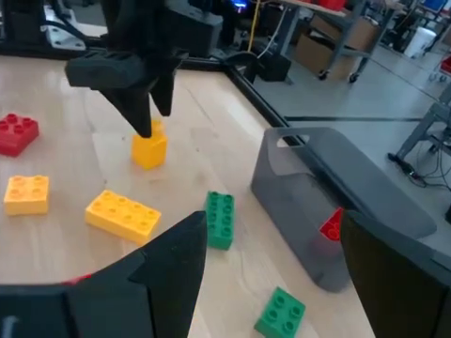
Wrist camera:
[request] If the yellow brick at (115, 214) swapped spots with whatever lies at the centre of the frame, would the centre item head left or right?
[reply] left
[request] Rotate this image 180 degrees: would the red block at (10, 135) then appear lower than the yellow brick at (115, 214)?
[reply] yes
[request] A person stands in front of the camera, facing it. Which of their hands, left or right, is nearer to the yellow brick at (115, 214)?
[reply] right
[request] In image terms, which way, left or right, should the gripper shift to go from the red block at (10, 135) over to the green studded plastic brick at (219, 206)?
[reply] right
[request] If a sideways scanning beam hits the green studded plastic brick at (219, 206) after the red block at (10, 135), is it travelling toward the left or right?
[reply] right
